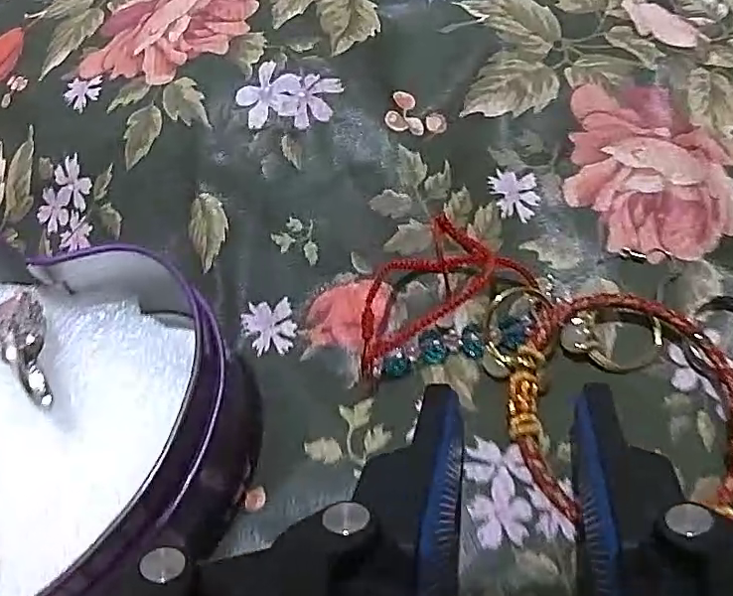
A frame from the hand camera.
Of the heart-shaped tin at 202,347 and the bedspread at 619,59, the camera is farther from the bedspread.
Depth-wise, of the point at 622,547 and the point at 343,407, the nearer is the point at 622,547.
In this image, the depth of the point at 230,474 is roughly 4.9 inches.
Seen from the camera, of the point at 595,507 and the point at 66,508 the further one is the point at 66,508.
